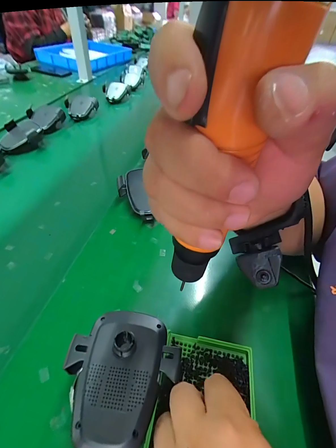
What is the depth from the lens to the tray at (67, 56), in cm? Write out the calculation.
Edge pixels: (35, 56), (132, 56)
Actual size across the view ≈ 46.5 cm
Size in pixels = 132 − 35 = 97 px
Focal length ≈ 230 px
Depth = focal length × actual size ÷ size in pixels = 230 × 46.5 ÷ 97 = 110.3 cm
